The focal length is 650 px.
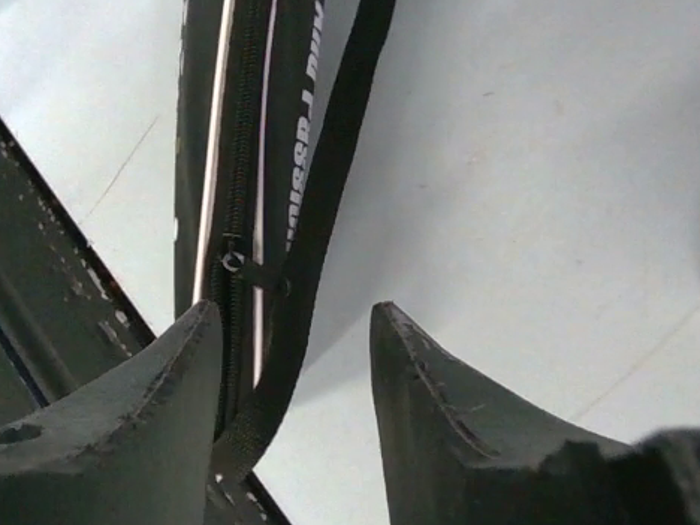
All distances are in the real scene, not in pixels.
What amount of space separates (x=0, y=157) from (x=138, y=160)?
8.0 centimetres

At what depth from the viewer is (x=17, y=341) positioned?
327mm

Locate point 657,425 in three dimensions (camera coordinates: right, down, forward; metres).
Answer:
(0.145, 0.077, 0.320)

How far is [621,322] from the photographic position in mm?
329

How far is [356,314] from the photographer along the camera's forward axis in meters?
0.330

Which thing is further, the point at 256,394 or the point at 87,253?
the point at 87,253

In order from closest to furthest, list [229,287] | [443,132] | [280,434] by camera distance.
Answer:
[229,287] → [280,434] → [443,132]

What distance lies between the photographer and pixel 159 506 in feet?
0.262

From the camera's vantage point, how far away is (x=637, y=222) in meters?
0.338

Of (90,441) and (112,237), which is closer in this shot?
(90,441)

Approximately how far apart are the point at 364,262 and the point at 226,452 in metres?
0.138

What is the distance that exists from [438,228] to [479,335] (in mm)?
58

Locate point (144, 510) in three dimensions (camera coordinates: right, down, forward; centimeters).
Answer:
(-2.4, 2.9, 7.3)

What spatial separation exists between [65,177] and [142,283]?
3.05 inches

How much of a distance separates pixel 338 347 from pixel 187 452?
0.751ft

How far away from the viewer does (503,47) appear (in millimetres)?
356

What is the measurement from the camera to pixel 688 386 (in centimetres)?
32.3

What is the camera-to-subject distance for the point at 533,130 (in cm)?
34.7

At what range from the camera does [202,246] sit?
8.44 inches

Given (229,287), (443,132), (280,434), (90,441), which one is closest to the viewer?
(90,441)

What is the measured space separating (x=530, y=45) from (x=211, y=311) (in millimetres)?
286

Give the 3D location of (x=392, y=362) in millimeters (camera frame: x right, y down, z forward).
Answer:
(7, 17, 111)

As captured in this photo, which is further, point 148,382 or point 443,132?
point 443,132
